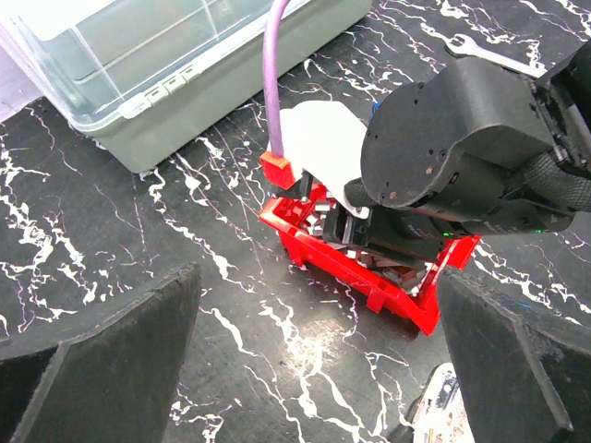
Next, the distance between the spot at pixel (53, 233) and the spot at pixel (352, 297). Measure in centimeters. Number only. 33.6
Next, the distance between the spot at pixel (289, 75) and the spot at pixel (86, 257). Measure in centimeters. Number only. 33.1
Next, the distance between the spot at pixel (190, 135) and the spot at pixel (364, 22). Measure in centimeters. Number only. 30.0
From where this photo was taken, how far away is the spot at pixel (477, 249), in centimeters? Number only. 40.5
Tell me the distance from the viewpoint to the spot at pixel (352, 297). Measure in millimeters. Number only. 394
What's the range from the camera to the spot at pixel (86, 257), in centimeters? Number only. 44.0
